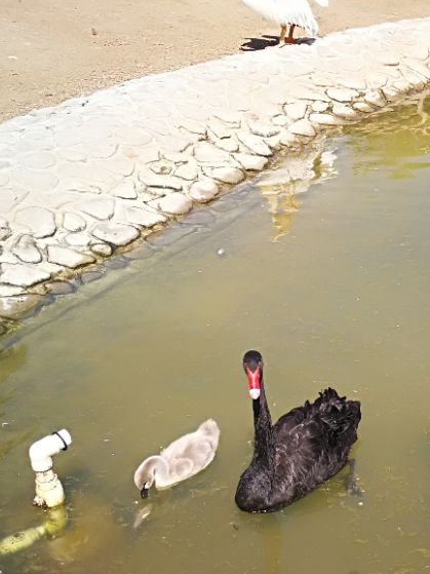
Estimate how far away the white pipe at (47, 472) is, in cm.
503.5
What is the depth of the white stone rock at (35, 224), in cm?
818.8
